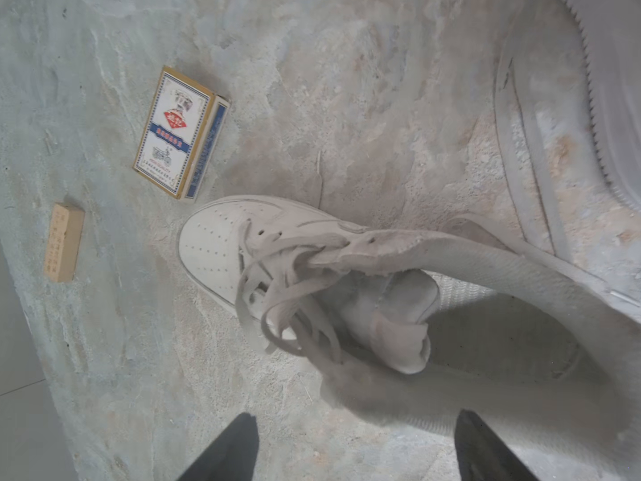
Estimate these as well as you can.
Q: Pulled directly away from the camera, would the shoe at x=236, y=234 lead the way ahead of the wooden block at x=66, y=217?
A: no
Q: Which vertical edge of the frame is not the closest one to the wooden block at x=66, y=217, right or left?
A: right
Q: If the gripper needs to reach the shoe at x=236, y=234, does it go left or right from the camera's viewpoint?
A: left
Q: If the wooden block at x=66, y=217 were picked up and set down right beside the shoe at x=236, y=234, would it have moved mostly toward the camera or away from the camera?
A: toward the camera
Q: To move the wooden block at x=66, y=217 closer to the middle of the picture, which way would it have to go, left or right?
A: right
